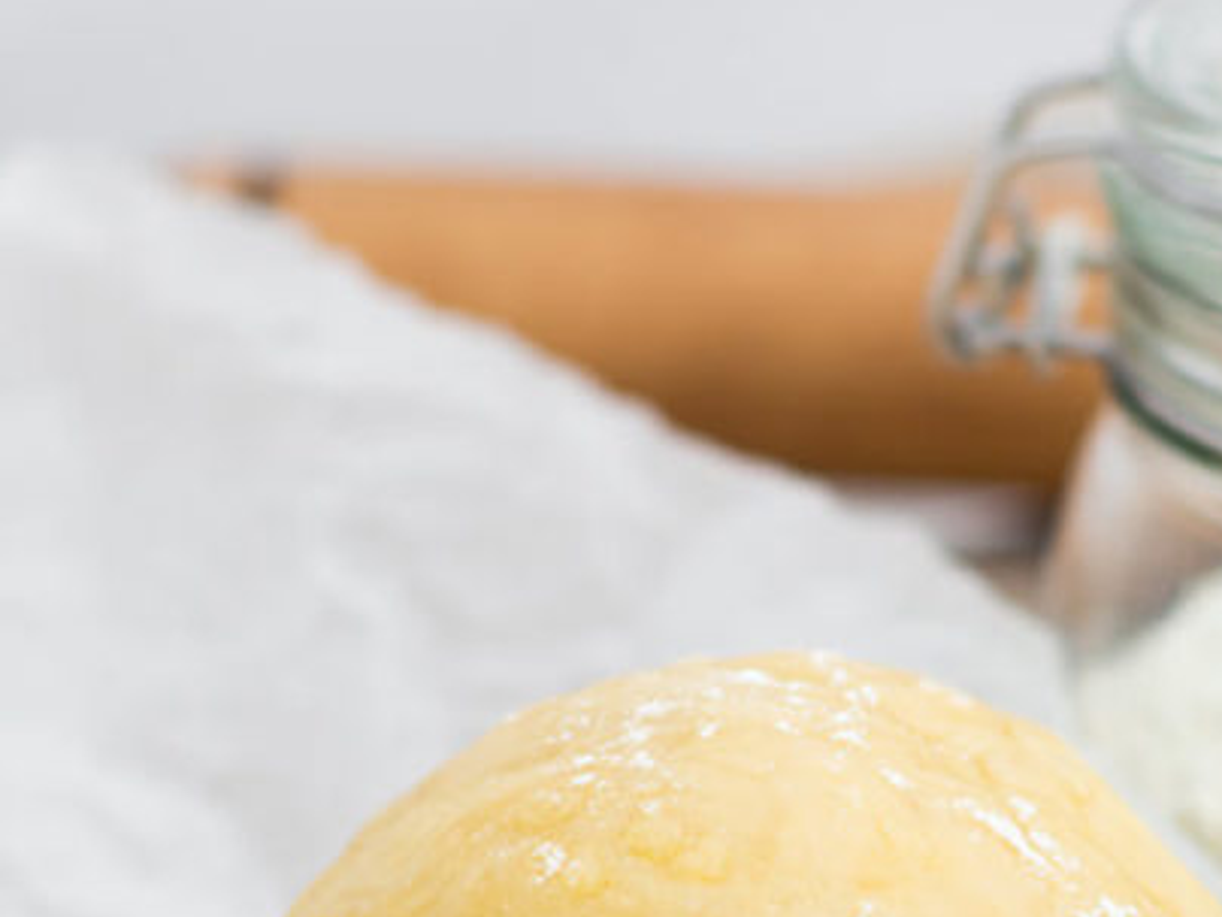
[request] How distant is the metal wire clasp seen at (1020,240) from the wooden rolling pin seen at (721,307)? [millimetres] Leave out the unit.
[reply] 125
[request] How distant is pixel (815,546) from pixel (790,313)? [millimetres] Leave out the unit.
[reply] 126
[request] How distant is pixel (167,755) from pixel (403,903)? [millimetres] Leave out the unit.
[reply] 137
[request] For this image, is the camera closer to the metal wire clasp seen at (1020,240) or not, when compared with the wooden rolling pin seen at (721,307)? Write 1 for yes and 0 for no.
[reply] 1
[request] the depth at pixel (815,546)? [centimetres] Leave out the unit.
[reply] 58.4
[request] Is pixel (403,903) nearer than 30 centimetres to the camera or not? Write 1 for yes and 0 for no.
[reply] 0
